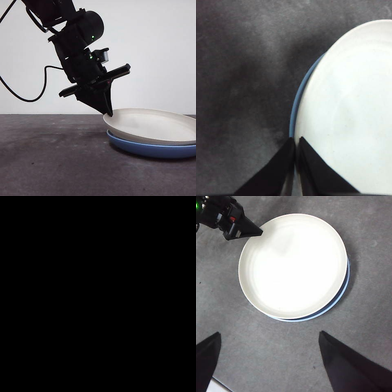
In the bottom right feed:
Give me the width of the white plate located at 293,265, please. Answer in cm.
21.1 cm

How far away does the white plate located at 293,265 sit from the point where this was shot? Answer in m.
0.381 m

